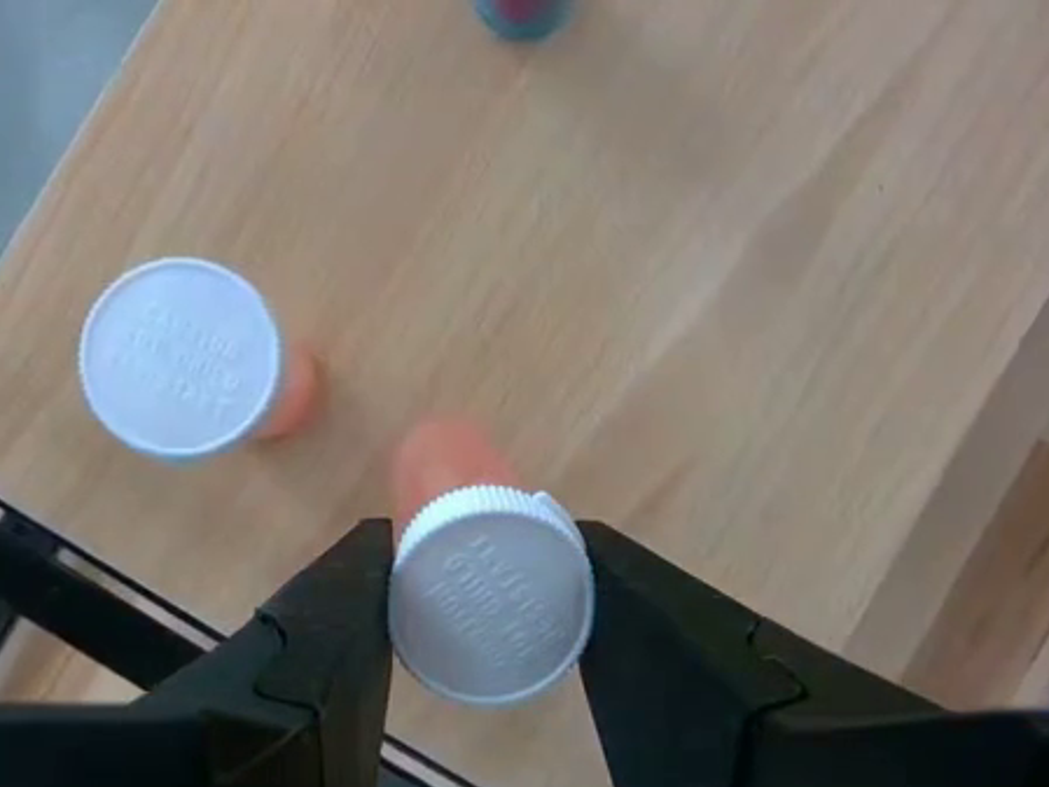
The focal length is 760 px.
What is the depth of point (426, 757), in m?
0.163
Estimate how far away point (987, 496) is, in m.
0.304
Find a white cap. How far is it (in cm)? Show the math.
Pixel: (491, 582)
Endpoints: (490, 486), (490, 704)
Apparent size = 704 - 486 = 218 px
Actual size: about 2.6 cm
Depth = focal length * actual size / apparent size = 760 * 2.6 / 218 = 9.1 cm
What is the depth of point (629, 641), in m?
0.083
